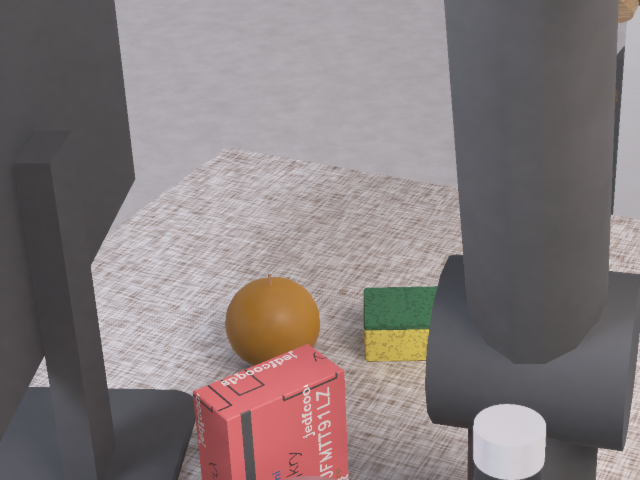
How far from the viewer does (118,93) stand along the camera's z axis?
1.13 m

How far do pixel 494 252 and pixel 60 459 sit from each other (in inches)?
18.29

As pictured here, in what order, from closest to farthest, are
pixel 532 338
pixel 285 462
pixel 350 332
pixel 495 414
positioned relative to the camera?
pixel 495 414 → pixel 532 338 → pixel 285 462 → pixel 350 332

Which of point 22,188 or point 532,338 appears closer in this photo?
point 532,338

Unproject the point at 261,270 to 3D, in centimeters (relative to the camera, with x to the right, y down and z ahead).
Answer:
(-5.8, 3.0, 129.5)

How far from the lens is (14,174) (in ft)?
2.84

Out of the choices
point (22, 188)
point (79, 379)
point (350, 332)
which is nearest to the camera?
point (22, 188)

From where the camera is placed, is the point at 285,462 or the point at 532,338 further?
the point at 285,462

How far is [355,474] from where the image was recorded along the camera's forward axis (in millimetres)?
1002

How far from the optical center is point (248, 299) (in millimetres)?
1105

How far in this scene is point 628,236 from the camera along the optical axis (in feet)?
4.36

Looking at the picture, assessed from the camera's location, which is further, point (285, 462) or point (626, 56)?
point (626, 56)

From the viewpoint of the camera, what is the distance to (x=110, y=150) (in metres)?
1.11

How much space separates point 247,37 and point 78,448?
3604 millimetres

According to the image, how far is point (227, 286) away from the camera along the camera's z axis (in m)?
1.27

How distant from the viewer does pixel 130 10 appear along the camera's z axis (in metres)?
4.79

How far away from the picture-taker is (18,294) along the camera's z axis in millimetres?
876

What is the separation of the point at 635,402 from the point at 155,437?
392 mm

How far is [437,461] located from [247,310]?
0.683 feet

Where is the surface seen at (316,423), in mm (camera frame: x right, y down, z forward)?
(-2, 115, 816)

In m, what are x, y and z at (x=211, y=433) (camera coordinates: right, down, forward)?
(-0.066, 0.118, 0.795)

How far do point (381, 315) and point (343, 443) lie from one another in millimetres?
307

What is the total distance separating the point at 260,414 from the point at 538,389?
6.53 inches
